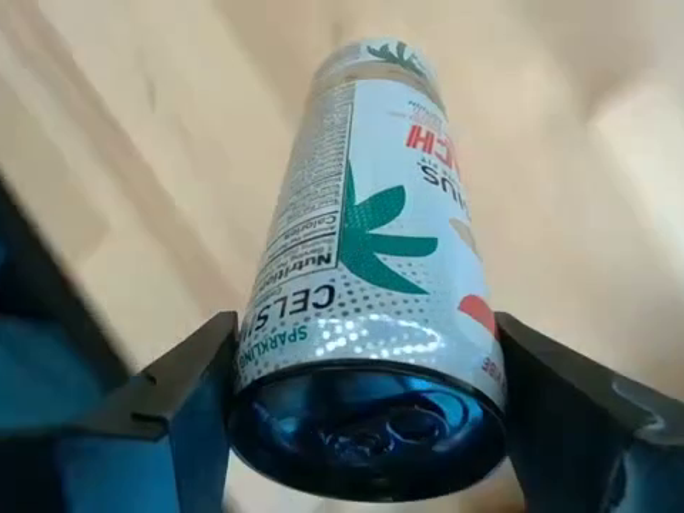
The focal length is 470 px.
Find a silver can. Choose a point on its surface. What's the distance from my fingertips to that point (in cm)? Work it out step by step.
Where the fingertips would meet: pixel (378, 333), depth ≈ 10.9 cm
Silver can: pixel (365, 421), depth ≈ 8.0 cm
Forward = object depth − fingertip depth = 8.0 − 10.9 = -2.9 cm
Right of the fingertips ≈ -0.5 cm
Down from the fingertips ≈ 1.0 cm
Straight-line distance = √(forward² + right² + down²) = √((-2.9)² + (-0.5)² + 1.0²) = 3.1 cm
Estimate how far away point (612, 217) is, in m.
0.261
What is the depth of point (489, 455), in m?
0.084
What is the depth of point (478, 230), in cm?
27.5
